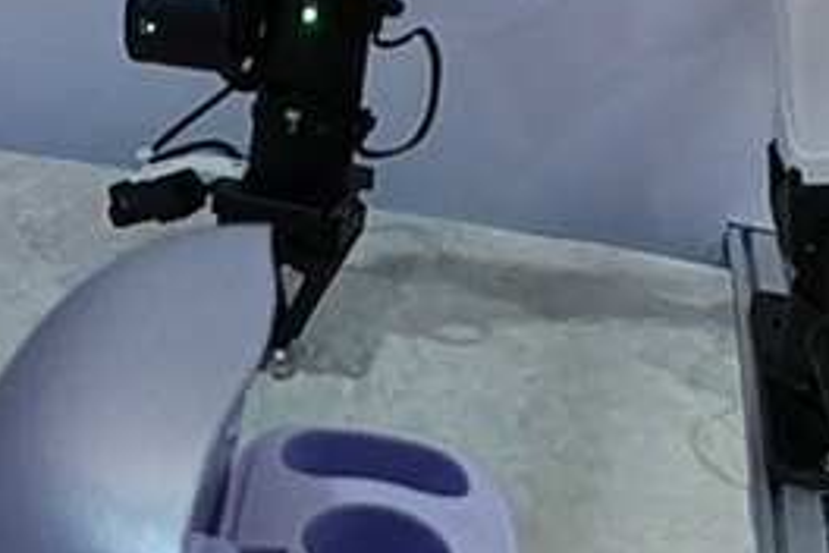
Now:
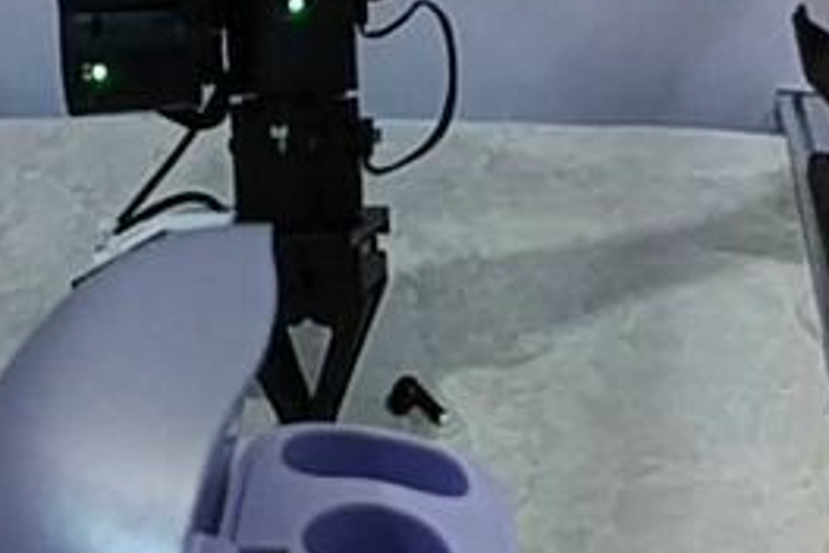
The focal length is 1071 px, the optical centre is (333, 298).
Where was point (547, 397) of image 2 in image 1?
hidden
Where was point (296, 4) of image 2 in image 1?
moved
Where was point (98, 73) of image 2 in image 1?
moved
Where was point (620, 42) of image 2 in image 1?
[580, 156]
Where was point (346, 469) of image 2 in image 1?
on the gripper
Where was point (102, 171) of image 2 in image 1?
[53, 214]
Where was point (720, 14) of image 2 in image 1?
[683, 141]
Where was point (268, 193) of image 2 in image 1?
moved
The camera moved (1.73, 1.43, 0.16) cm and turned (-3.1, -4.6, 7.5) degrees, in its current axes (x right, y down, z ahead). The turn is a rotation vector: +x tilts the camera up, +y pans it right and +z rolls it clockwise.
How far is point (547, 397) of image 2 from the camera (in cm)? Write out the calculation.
Same point in image 1: hidden, so can't triangulate
Estimated depth ≈ 50.6 cm
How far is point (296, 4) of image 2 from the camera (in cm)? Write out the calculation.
Same point in image 1: it moved, so can't triangulate
Estimated depth ≈ 41.3 cm
